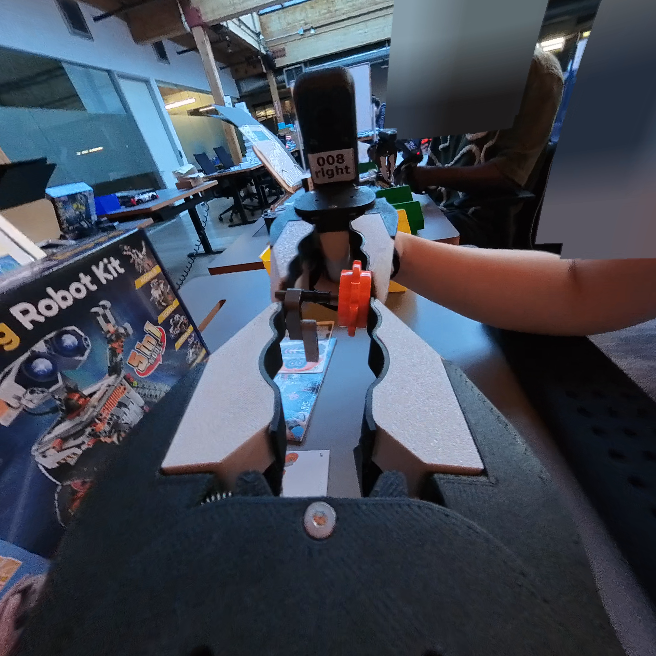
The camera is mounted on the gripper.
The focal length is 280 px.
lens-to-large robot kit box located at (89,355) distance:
24.6 cm
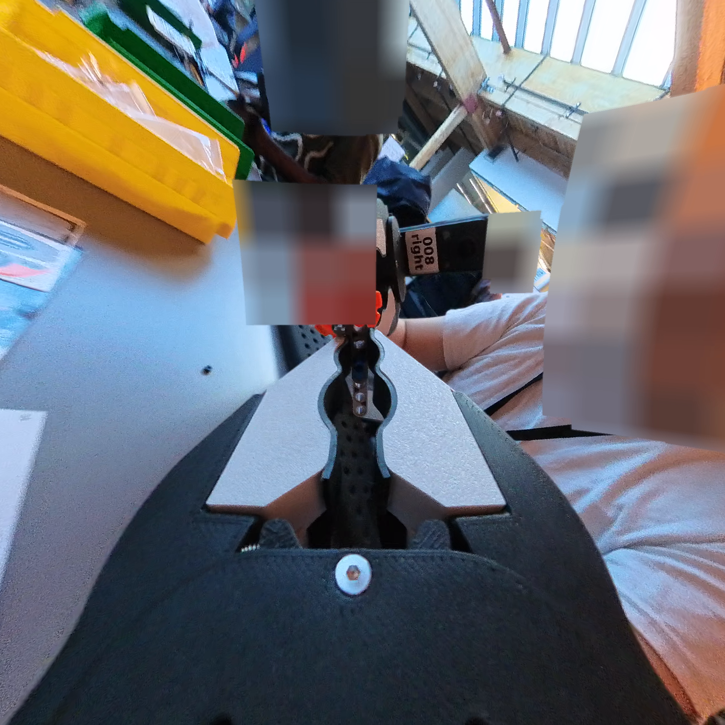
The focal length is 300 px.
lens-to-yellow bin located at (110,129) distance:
34.4 cm
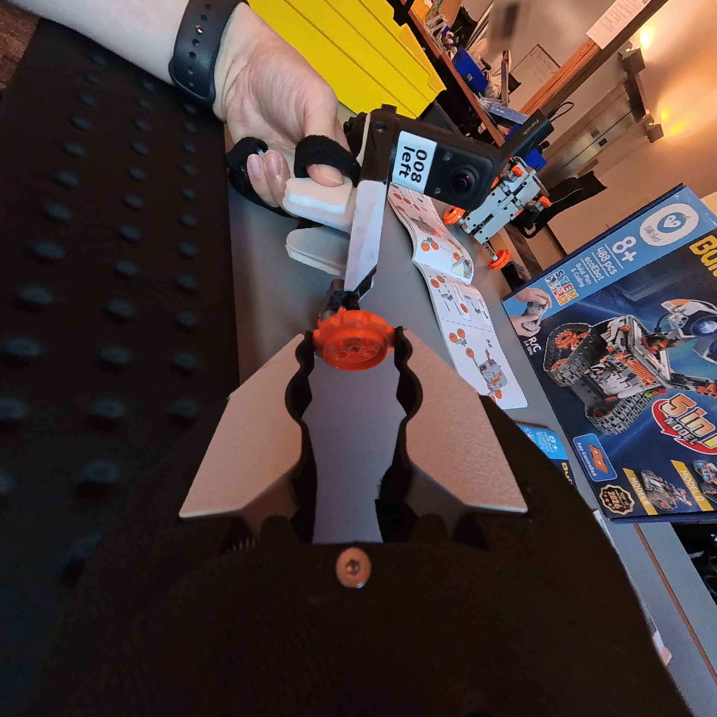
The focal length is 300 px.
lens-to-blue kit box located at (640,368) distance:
33.9 cm
